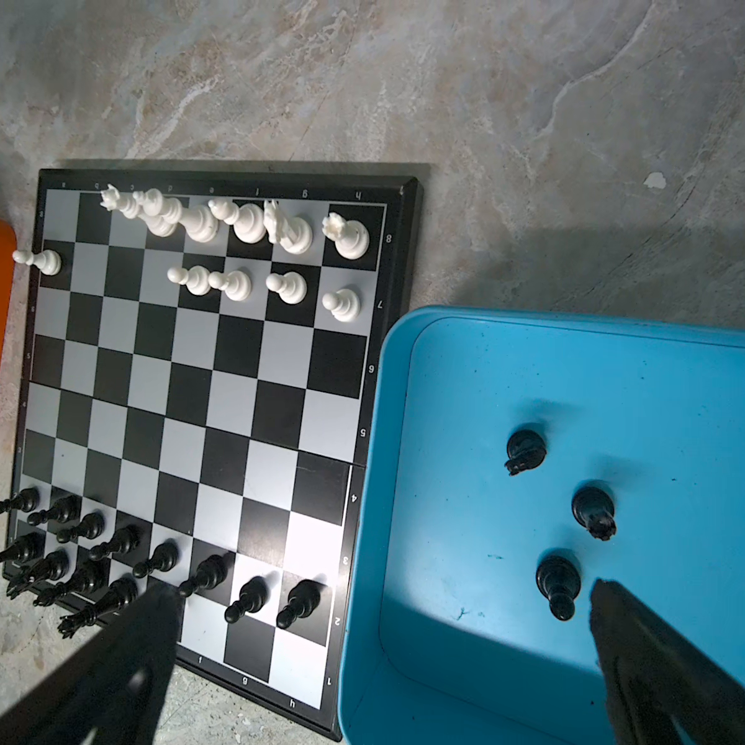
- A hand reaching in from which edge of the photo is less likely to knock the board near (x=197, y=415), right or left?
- Right
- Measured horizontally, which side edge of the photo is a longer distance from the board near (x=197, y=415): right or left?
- Right
